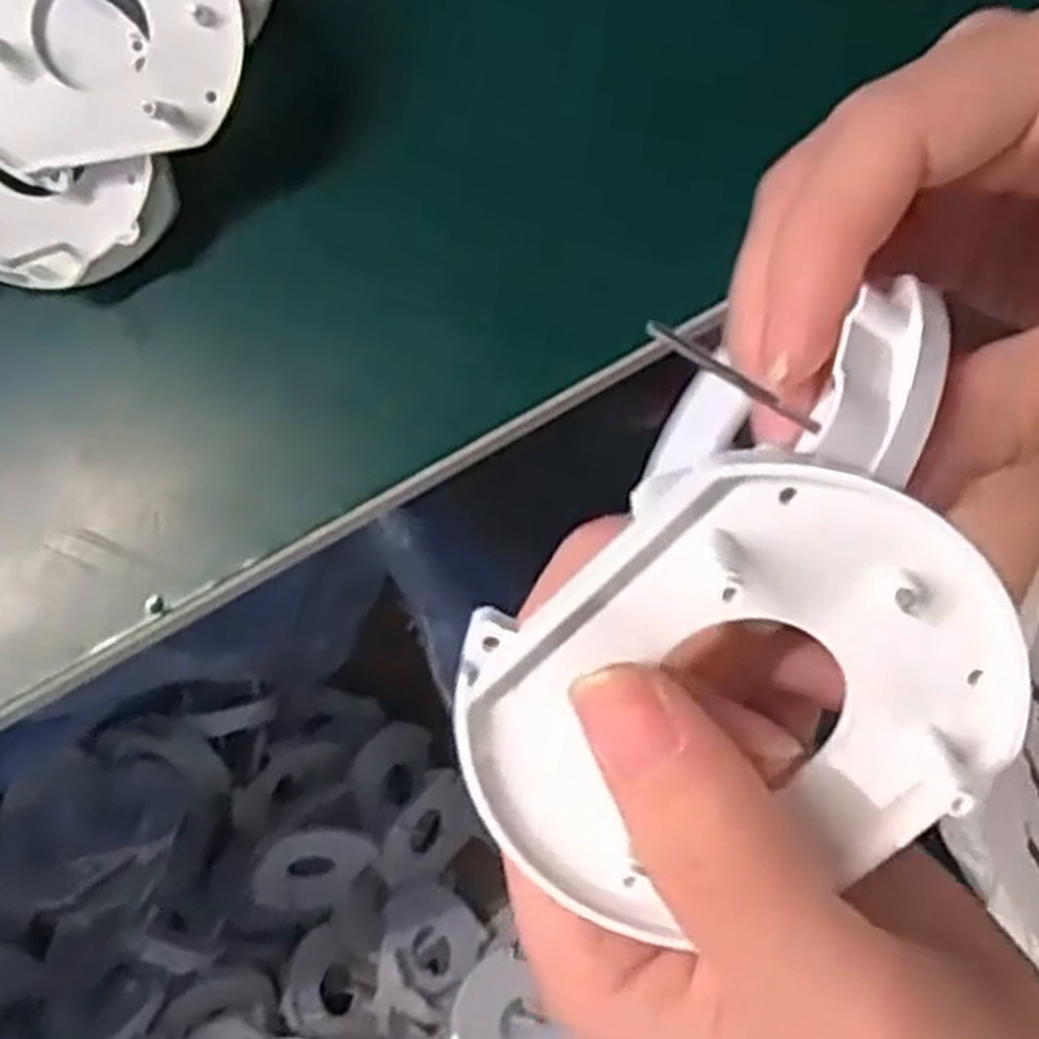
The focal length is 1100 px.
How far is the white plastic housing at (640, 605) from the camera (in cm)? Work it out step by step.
Endpoints: (501, 852), (976, 548)
True span ≈ 7.3 cm
Span in pixels = sqrt((976 - 501)^2 + (852 - 548)^2) = 564 px
Distance from the camera = focal length * true span / span in pixels = 1100 * 7.3 / 564 = 14.2 cm
